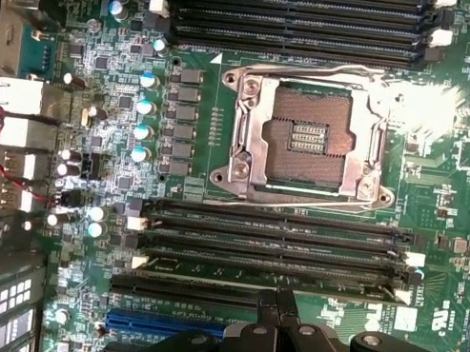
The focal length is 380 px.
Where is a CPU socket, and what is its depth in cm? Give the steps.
Pixel: (309, 140)
Edges: (233, 137), (385, 138)
Apparent size = √((385 − 233)² + (138 − 137)²) = 152 px
Actual size ≈ 8.2 cm
Distance = focal length × actual size / apparent size = 380 × 8.2 / 152 = 20.5 cm
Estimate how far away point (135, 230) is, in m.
0.211
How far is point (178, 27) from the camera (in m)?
0.205
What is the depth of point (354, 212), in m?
0.207
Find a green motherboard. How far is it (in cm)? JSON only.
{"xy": [465, 135], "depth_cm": 20.4}
